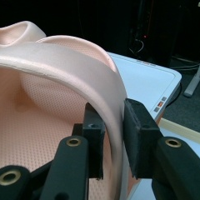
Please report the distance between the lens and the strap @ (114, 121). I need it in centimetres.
Maybe 8.6 centimetres.

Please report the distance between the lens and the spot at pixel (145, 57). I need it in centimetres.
Maybe 200.4 centimetres.

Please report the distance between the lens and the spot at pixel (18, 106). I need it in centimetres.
Maybe 18.2 centimetres.

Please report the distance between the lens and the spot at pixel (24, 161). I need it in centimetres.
Maybe 15.1 centimetres.

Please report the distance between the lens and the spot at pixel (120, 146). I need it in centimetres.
Maybe 8.7 centimetres.

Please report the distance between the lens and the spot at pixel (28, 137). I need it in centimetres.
Maybe 16.8 centimetres.

